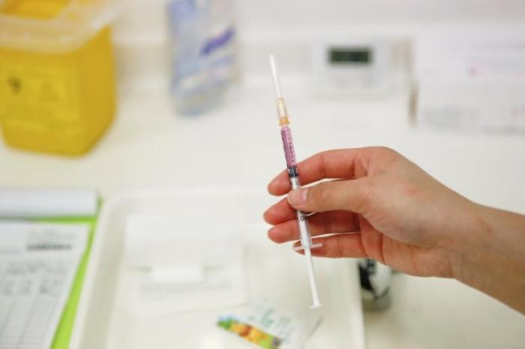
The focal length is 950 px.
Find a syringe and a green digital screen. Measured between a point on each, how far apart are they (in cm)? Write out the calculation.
Syringe: pixel (295, 183), depth ≈ 68.2 cm
Green digital screen: pixel (350, 55), depth ≈ 92.0 cm
Gap across the image ≈ 13.6 cm
Depth gap = 92.0 - 68.2 = 23.8 cm
Straight-line distance = √(gap across the image² + depth gap²) = √(13.6² + 23.8²) = 27.4 cm
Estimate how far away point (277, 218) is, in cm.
70.0
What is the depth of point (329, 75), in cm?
93.3
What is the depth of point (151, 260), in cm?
76.3
